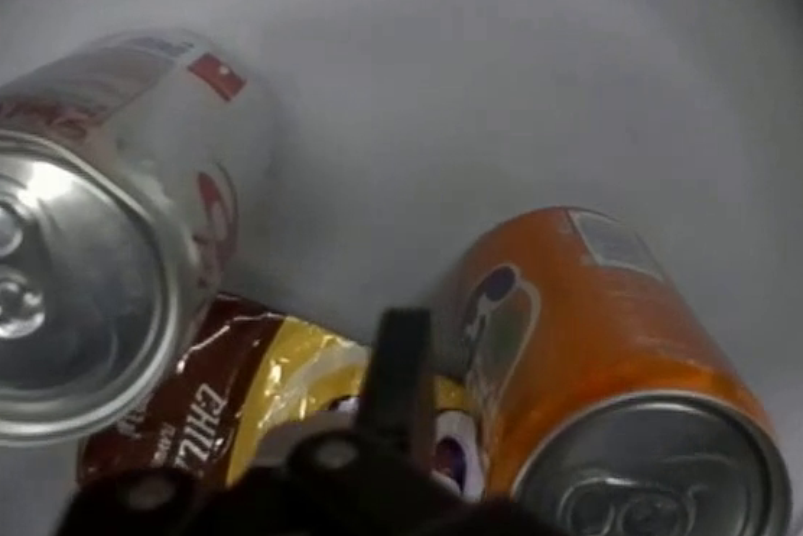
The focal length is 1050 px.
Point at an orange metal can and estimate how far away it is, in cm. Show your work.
Pixel: (628, 429)
Edge pixels: (482, 420), (734, 370)
Size in pixels = sqrt((734 - 482)^2 + (420 - 370)^2) = 257 px
Real size ≈ 5.0 cm
Depth = focal length * real size / size in pixels = 1050 * 5.0 / 257 = 20.4 cm
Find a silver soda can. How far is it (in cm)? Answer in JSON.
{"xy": [38, 231], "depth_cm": 16.4}
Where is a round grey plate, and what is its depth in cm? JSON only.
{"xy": [539, 36], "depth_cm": 26.7}
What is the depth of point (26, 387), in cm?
17.1
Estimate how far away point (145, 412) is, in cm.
27.3
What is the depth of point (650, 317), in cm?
21.1
